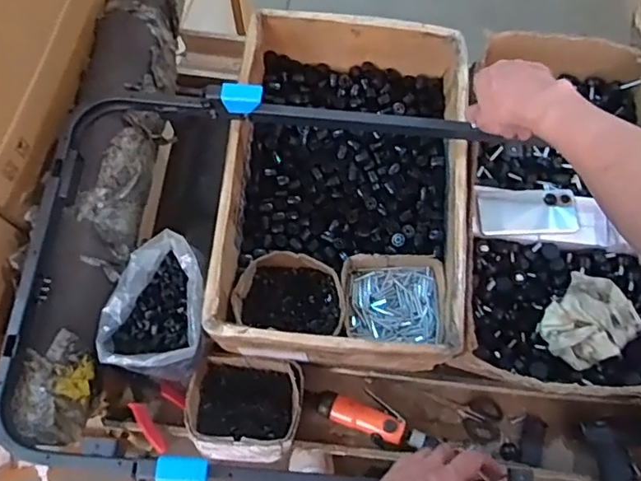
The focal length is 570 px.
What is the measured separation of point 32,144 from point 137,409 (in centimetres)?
41.7

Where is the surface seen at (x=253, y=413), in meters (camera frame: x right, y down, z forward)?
(-0.102, 0.266, 0.884)

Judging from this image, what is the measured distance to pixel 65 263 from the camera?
764mm

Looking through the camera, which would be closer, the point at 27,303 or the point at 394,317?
the point at 27,303

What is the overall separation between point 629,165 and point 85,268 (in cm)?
66.2

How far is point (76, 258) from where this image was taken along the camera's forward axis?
775mm

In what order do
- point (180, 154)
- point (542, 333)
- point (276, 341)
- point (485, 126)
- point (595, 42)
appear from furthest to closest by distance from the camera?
point (180, 154)
point (595, 42)
point (542, 333)
point (276, 341)
point (485, 126)

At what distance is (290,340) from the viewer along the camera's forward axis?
2.474 ft

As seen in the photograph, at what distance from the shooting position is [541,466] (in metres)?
0.89

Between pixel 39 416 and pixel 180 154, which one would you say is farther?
pixel 180 154

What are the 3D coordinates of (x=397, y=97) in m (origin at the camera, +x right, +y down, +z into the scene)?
(0.137, -0.251, 1.003)

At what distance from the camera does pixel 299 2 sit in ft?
6.51

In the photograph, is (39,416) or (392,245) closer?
(39,416)

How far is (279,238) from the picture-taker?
0.93m

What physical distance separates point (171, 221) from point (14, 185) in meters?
0.33

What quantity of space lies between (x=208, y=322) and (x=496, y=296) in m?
0.45

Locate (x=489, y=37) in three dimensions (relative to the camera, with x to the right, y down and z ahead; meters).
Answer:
(0.288, -0.346, 0.965)

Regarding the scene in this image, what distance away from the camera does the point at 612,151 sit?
50.8cm

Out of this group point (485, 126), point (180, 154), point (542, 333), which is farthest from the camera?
point (180, 154)

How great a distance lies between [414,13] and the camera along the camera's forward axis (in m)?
2.11

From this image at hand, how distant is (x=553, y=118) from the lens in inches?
22.20

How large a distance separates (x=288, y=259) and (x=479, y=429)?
0.41 metres

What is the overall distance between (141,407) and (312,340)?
1.080 ft
